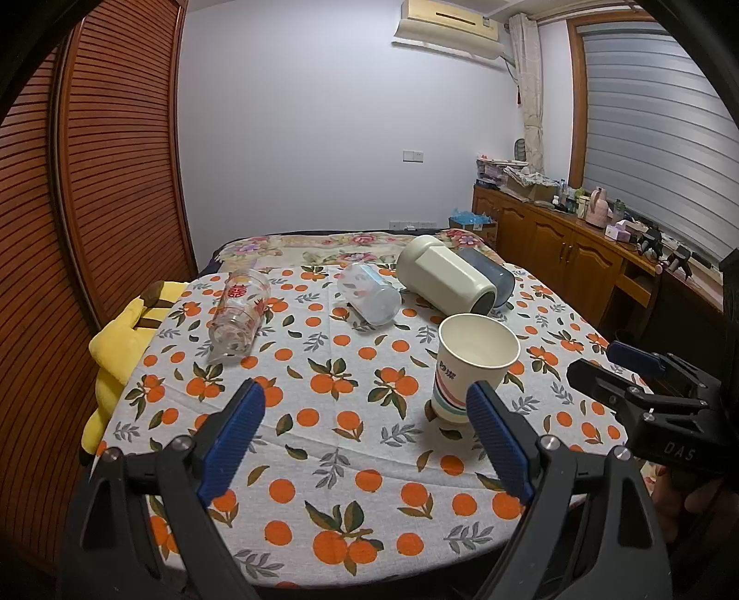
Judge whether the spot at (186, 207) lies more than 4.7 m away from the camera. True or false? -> false
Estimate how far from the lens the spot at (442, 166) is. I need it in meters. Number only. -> 2.127
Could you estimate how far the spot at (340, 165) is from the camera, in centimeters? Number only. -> 199.9
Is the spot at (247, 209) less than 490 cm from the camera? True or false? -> true
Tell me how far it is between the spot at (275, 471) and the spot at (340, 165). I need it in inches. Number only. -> 86.1
